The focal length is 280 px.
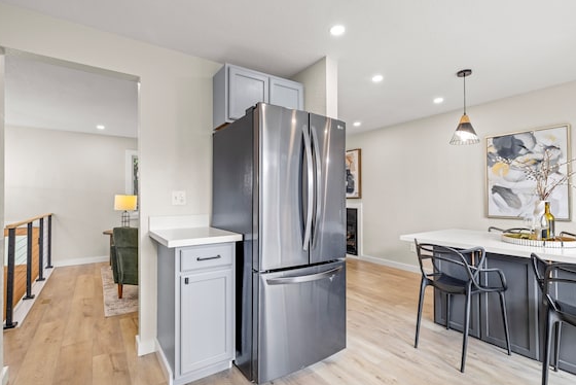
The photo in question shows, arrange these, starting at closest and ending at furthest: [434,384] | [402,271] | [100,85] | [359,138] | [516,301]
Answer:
1. [434,384]
2. [516,301]
3. [100,85]
4. [402,271]
5. [359,138]

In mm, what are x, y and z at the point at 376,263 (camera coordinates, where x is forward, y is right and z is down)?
(5210, 1632, 1306)

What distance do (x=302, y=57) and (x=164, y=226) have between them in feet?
6.22

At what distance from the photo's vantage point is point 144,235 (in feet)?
7.31

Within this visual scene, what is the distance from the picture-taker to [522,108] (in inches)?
141

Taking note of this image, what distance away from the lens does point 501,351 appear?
2242 millimetres

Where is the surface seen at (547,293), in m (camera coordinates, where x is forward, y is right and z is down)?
(1.71, 1.55, 0.61)

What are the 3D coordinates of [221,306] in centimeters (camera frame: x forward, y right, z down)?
(187, -45, 77)

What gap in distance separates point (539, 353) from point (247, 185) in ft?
8.12

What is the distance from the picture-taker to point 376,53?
8.40ft

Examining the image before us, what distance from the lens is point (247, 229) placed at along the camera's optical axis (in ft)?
6.27

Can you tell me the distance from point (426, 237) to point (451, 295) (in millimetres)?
618

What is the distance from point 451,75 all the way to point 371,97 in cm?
89

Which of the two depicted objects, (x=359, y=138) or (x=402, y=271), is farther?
(x=359, y=138)

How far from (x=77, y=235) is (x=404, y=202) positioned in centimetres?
589

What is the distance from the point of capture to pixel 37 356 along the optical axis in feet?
6.89

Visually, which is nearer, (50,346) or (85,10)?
(85,10)

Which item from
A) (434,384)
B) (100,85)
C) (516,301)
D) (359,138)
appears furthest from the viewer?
(359,138)

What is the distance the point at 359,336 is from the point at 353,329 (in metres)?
0.12

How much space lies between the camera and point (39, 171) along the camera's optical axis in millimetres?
4886

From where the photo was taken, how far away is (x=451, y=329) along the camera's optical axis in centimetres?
263

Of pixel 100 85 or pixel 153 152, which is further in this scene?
pixel 100 85

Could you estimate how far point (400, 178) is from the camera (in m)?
4.90
